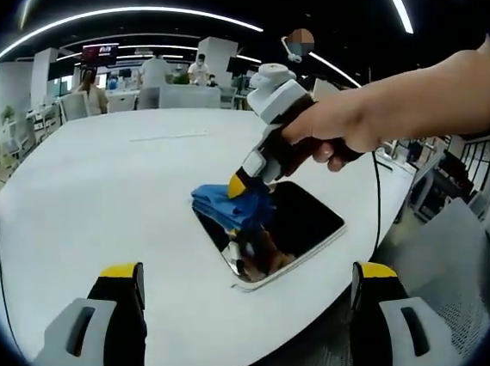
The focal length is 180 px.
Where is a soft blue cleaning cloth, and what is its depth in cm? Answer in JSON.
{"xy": [248, 210], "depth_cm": 25.6}
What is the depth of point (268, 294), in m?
0.182
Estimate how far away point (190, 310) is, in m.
0.151
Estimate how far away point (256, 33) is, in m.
3.415
